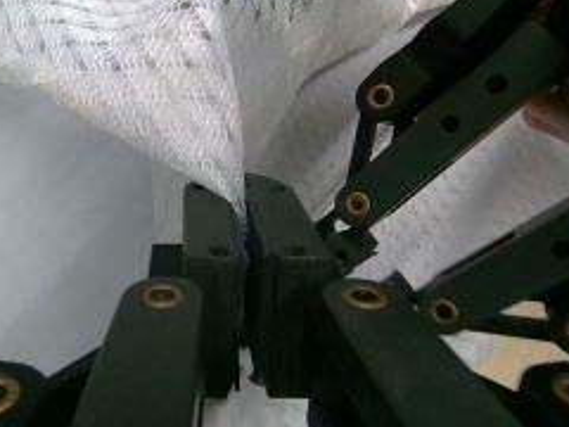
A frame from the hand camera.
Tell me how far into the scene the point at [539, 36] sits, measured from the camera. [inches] Maybe 4.0 in.
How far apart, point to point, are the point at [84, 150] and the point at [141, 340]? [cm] My estimate is 12.0 cm.
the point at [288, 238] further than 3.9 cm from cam yes
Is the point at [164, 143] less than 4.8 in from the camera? yes
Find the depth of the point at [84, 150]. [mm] 165 mm from the camera.
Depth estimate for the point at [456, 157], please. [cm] The point at [456, 157] sits about 10.9 cm away.
